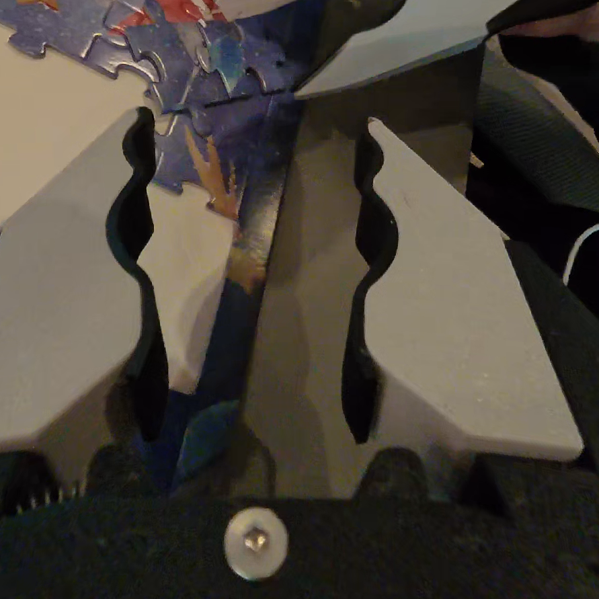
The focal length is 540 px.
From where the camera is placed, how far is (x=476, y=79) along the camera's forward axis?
0.26 metres

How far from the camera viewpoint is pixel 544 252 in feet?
0.85

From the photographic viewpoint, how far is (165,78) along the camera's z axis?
0.535 ft

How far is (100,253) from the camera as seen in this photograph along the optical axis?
0.09 meters

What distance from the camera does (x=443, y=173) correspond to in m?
0.24

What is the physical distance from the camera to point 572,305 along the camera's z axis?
0.09 metres

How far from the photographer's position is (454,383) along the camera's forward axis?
7.5 cm

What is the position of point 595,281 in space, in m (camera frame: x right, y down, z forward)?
(0.125, -0.012, 0.243)

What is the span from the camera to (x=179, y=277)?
15.8 centimetres

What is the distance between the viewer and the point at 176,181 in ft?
0.53

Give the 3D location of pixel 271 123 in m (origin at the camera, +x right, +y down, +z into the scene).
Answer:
(-0.010, -0.065, 0.186)

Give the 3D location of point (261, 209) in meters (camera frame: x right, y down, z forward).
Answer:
(-0.013, -0.032, 0.177)
